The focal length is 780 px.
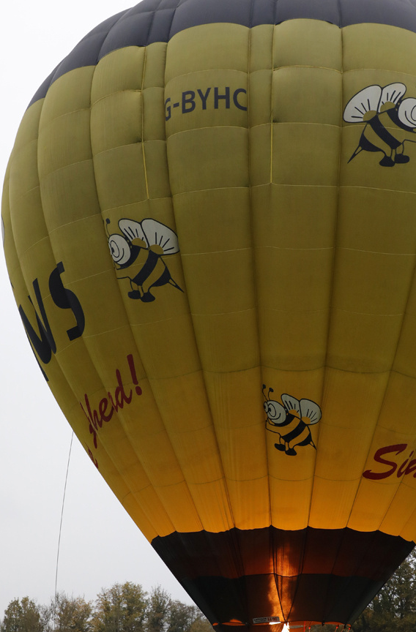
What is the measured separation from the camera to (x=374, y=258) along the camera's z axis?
10.8 metres

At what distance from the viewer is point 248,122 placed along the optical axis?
36.3ft

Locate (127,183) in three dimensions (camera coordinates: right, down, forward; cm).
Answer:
(-114, -189, 1146)

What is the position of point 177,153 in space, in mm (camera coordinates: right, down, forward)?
(-414, -2264, 11181)

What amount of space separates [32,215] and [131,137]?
2.30 meters

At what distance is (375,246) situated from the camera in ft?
35.4

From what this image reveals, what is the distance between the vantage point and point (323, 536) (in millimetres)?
11364

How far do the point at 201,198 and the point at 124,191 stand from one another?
1208mm

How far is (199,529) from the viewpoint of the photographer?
1172cm

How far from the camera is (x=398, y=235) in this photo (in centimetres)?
1080

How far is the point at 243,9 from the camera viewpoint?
12219 millimetres

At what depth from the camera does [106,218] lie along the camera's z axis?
459 inches

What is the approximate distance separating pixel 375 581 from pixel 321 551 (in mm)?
1239

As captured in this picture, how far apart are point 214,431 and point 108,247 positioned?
3119 mm

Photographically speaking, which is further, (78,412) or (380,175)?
(78,412)

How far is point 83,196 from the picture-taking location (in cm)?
1194

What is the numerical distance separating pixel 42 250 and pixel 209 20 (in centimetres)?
434

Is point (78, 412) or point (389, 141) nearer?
point (389, 141)

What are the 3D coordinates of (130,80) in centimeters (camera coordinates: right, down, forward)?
(-113, -348, 1203)

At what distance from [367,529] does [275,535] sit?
1.45 m
